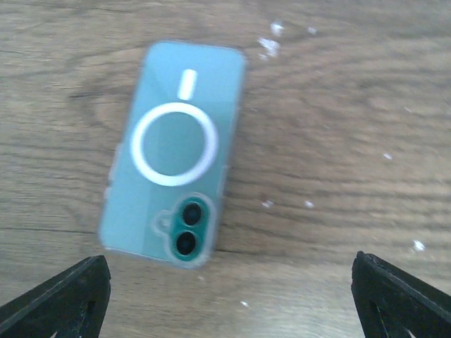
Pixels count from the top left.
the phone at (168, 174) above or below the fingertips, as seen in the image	above
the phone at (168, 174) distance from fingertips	0.096 m
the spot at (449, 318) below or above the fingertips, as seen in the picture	below
